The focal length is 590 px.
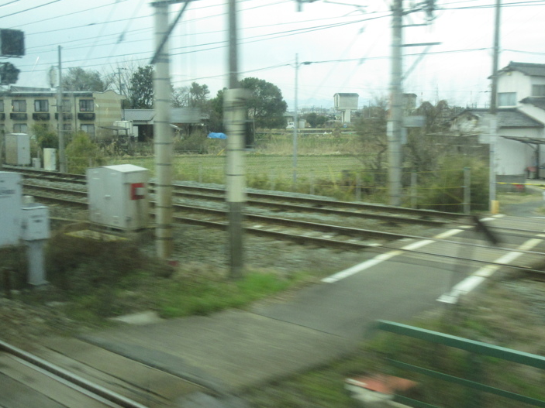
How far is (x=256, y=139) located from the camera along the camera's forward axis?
929 centimetres

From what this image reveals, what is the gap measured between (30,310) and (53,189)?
9.70m

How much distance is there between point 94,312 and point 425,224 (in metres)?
7.44

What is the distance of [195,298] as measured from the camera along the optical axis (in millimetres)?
7248

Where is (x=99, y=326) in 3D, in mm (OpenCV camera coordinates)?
(-1826, 1301, 6510)

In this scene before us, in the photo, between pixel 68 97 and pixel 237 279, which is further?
pixel 68 97

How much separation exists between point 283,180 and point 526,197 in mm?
8489

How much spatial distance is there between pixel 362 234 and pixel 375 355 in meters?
5.98

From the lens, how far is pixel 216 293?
7547 millimetres

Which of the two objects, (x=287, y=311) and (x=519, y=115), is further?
(x=519, y=115)

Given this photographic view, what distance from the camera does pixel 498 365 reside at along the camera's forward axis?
4160 millimetres

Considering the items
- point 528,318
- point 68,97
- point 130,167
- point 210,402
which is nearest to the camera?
point 210,402

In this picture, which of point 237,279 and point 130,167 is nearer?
point 237,279

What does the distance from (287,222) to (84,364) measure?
305 inches

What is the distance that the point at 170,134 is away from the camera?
30.3 feet

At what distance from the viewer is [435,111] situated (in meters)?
18.5

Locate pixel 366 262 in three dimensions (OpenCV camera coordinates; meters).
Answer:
(1.44, 0.90, 9.05)

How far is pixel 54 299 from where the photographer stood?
25.6 ft

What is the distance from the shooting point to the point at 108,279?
8.33m

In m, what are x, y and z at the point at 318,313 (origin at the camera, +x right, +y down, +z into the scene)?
(0.53, 1.25, 6.78)

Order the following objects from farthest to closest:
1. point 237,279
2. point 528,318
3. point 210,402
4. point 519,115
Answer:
point 519,115, point 237,279, point 528,318, point 210,402

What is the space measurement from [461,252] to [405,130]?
7.97 metres

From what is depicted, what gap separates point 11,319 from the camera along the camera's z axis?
22.1 ft
